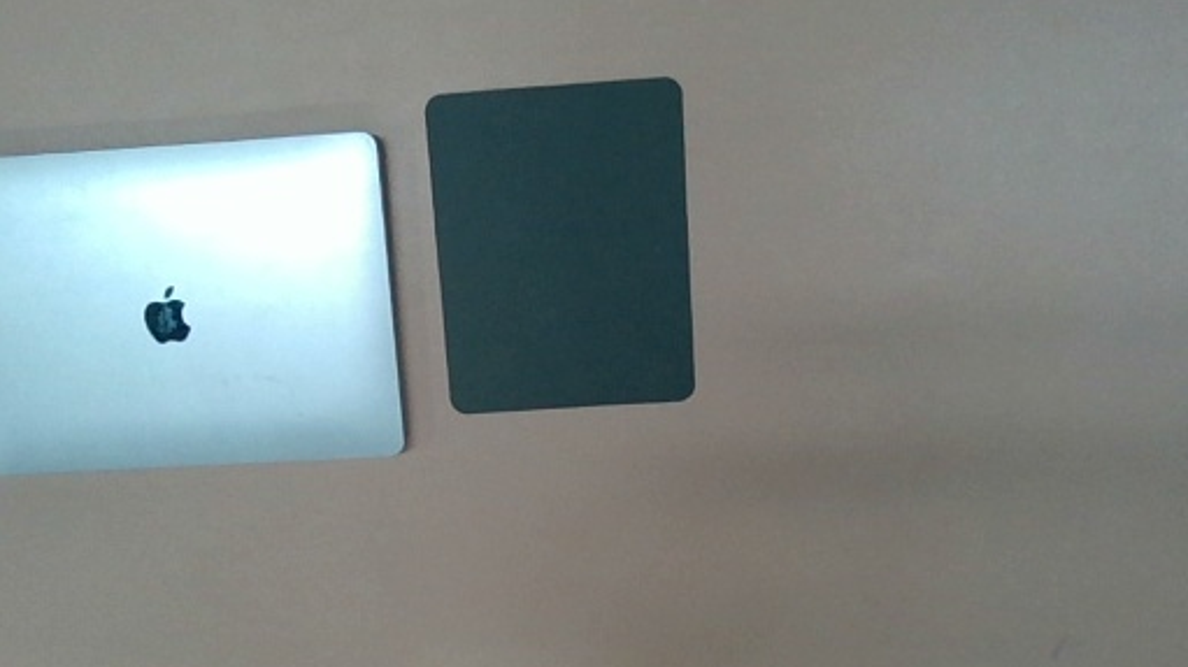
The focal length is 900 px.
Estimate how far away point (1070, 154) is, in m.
0.57
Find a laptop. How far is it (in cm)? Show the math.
Position in the image: (166, 305)
Endpoints: (150, 149), (172, 466)
Size in pixels = sqrt((172 - 150)^2 + (466 - 149)^2) = 318 px
Physical size: about 21.1 cm
Distance = focal length * physical size / size in pixels = 900 * 21.1 / 318 = 59.7 cm
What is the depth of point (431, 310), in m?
0.60
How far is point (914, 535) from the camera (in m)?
0.62
